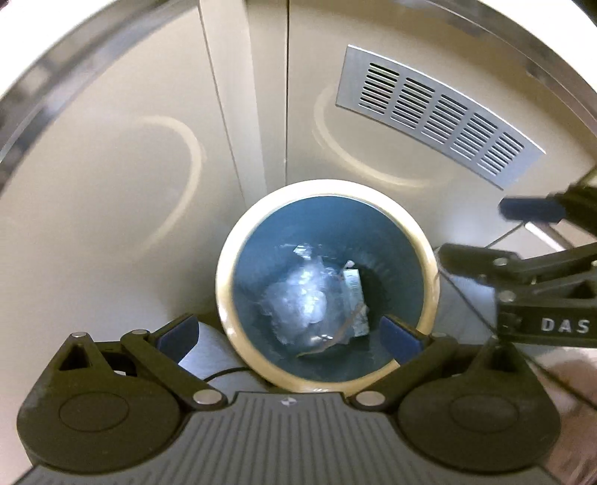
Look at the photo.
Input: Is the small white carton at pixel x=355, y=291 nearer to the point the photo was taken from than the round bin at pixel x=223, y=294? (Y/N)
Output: N
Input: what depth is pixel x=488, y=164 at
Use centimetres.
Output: Its depth is about 24.2 cm.
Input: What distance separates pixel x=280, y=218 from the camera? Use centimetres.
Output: Approximately 40.3 cm.
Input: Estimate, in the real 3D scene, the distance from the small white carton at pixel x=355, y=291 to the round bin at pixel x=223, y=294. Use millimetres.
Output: About 310 mm, straight-line.
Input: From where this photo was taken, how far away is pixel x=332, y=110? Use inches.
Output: Its depth is about 11.6 in.
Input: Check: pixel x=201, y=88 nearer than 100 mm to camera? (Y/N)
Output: N
